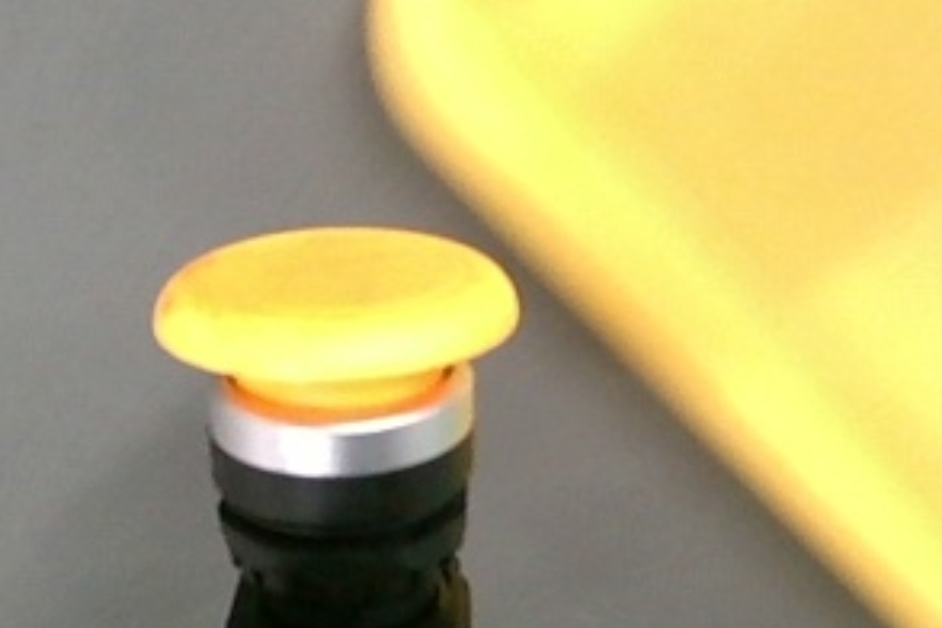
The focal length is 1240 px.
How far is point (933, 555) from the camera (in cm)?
30.7
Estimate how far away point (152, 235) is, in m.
0.276
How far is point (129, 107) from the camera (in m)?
0.268
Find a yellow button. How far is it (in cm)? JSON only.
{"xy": [331, 318], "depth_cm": 13.0}
